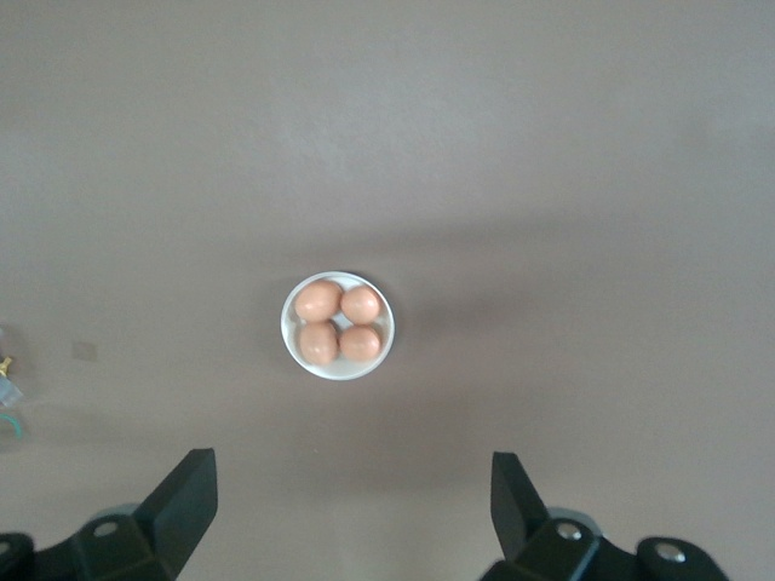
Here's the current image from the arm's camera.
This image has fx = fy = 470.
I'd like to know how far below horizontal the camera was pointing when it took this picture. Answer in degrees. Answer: 77
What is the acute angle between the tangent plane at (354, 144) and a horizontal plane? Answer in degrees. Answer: 0
